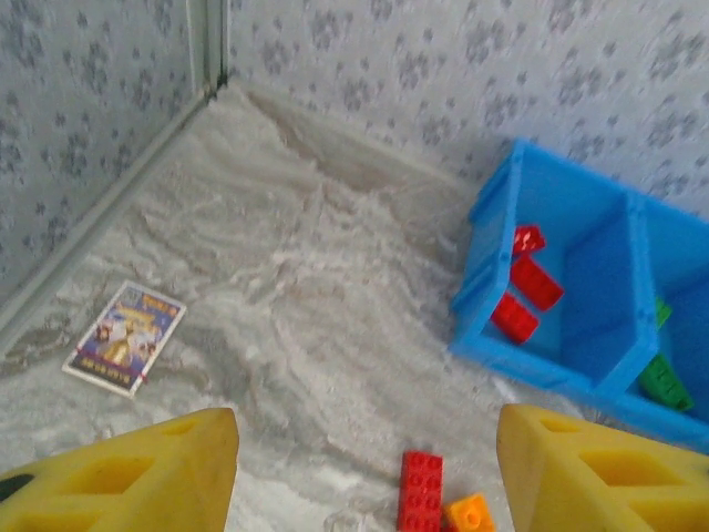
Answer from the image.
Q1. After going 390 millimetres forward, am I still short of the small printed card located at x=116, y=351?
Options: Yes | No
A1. No

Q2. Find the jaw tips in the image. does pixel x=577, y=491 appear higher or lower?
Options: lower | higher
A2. lower

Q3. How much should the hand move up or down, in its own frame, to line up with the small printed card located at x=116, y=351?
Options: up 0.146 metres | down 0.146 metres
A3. down 0.146 metres

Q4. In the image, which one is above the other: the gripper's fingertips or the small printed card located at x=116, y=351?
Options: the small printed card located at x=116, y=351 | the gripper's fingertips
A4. the small printed card located at x=116, y=351

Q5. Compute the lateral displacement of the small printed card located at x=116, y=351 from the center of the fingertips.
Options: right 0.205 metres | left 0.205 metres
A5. left 0.205 metres

